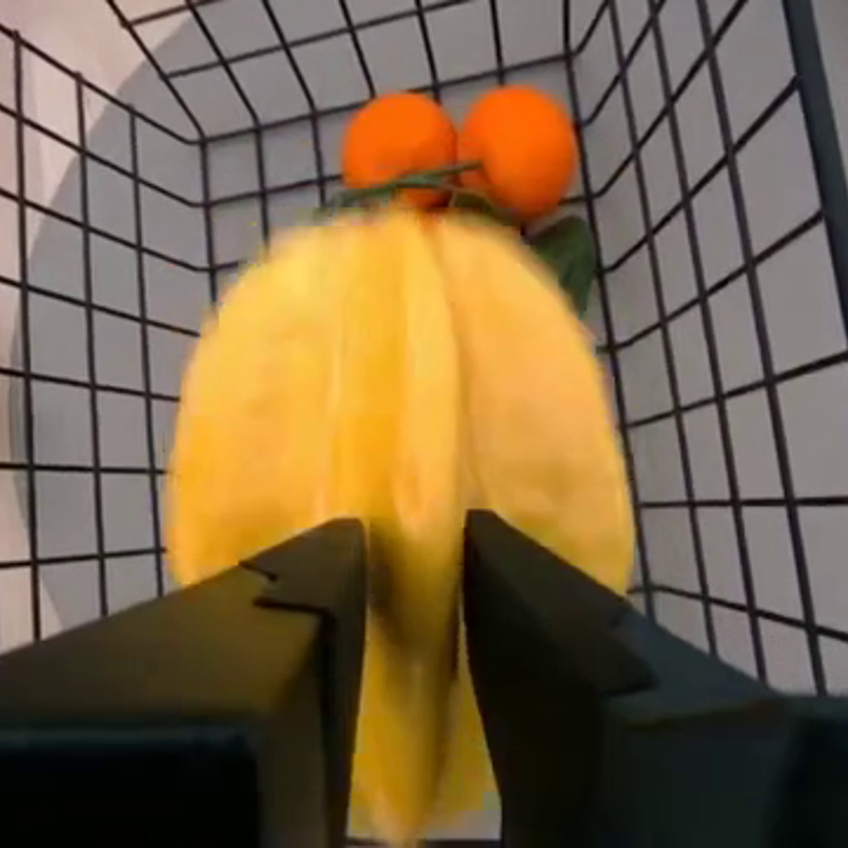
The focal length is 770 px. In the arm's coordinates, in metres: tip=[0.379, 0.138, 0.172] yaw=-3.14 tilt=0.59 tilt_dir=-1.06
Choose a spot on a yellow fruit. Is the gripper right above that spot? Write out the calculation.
Yellow fruit: at (396, 531)
Where the gripper would land: (406, 554)
Error right in the picture ≈ 0.001 m
Error up in the picture ≈ 0.003 m
Picture right, in the arm's axes = (cos(yaw), sin(yaw)) = (cos(-3.14), sin(-3.14)) = (-1.000, -0.002)
Picture up, in the arm's axes = (-sin(yaw), cos(yaw)) = (0.002, -1.000)
Move = error right * picture right + error up * picture up = 0.001 * (-1.000, -0.002) + 0.003 * (0.002, -1.000) = (-0.001, -0.003) m
Target = tip + move = (0.379, 0.138) + (-0.001, -0.003) = (0.378, 0.135) m
Distance to move = sqrt((-0.001)^2 + (-0.003)^2) = 0.003 m
Lined up (within 0.02 m)? 0.003 < 0.02, so yes
